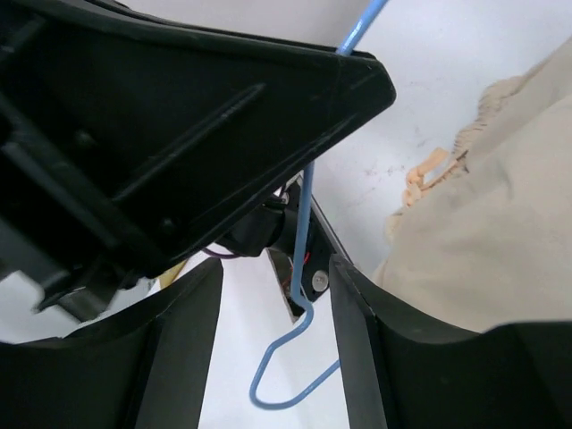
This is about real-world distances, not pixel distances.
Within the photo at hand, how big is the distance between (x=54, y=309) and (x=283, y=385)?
17.20 inches

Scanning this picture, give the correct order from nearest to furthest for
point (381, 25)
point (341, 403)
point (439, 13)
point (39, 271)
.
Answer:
point (39, 271), point (341, 403), point (439, 13), point (381, 25)

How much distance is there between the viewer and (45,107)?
8.3 cm

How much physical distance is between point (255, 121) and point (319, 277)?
39.4cm

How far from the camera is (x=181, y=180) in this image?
0.319 feet

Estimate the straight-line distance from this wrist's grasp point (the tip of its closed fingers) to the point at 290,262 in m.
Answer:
0.392

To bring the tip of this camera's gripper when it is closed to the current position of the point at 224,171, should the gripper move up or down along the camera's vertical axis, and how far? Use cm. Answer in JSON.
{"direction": "up", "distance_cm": 3.2}

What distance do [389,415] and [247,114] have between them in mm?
77

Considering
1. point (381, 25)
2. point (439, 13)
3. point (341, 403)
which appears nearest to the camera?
point (341, 403)

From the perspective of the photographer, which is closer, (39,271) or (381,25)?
(39,271)

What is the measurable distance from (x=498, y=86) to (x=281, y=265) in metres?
0.362

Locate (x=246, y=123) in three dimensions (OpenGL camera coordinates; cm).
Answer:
(-1.1, 2.5, -9.5)

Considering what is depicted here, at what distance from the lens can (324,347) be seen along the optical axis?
1.437ft

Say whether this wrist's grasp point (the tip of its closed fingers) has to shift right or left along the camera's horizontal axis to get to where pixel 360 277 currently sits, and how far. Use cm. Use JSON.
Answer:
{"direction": "right", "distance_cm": 2.8}

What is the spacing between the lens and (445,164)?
38.4 centimetres

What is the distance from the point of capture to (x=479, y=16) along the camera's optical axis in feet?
1.321

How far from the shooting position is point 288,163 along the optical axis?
101mm

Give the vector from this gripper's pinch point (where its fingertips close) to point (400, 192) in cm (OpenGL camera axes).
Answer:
(14.0, 4.8, -27.0)

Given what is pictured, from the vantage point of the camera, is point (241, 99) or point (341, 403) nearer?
point (241, 99)

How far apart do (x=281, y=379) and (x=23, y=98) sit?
47.4 centimetres

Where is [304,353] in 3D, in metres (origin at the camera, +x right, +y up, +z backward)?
(0.022, -0.179, -0.462)

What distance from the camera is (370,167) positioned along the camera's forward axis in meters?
0.468

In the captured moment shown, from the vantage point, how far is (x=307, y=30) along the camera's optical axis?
64.3cm

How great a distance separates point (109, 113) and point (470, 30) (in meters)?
0.450

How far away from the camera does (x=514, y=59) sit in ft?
1.169

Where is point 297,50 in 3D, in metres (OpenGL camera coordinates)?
(0.002, 0.043, -0.090)

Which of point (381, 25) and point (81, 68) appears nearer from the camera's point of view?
point (81, 68)
